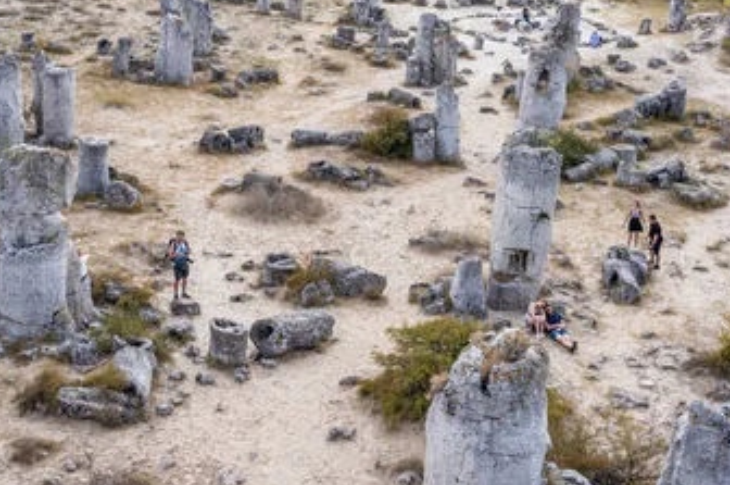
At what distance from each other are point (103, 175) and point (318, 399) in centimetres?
798

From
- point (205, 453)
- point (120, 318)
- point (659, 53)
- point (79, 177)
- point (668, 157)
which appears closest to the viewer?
point (205, 453)

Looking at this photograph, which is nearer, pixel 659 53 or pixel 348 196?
pixel 348 196

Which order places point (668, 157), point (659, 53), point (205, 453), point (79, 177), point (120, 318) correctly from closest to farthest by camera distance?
1. point (205, 453)
2. point (120, 318)
3. point (79, 177)
4. point (668, 157)
5. point (659, 53)

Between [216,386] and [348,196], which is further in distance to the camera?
[348,196]

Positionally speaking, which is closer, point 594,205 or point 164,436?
point 164,436

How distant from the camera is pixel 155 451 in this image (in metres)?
11.5

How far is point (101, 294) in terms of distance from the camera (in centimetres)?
1494

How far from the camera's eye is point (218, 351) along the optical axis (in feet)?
44.3

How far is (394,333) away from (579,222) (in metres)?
6.73

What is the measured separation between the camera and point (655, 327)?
14.8 m

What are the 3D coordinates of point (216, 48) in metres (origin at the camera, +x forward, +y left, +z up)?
(30.47, 4.53, 5.90)

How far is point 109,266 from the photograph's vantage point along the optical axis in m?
16.0

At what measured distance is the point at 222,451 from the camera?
11663 mm

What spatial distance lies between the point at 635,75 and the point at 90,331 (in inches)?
825

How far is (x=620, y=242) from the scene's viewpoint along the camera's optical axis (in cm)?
1790

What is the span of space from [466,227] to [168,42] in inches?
460

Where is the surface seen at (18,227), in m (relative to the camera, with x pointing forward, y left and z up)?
(13.05, 4.43, 0.20)

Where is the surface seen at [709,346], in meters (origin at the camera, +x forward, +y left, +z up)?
(14.18, -4.94, -1.50)

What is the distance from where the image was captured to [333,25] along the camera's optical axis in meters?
34.9

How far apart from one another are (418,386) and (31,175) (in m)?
5.55

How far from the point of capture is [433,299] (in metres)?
15.3

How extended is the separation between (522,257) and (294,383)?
4.34 meters
